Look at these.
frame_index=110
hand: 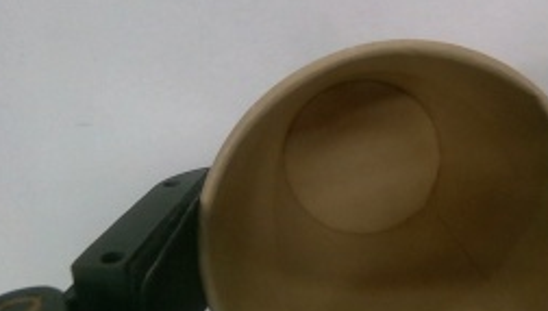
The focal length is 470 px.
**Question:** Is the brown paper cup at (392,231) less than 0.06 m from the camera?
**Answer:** No.

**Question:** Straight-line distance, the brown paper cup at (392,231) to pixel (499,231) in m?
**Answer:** 0.053 m.

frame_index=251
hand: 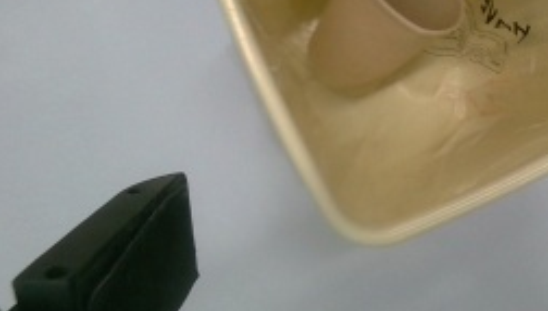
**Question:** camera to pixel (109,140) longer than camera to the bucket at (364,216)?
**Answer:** Yes.

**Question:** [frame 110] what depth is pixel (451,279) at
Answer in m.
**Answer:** 0.113 m.

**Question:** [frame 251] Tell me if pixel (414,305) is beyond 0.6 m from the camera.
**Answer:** No.

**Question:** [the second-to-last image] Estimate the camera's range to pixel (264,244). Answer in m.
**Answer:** 0.112 m.

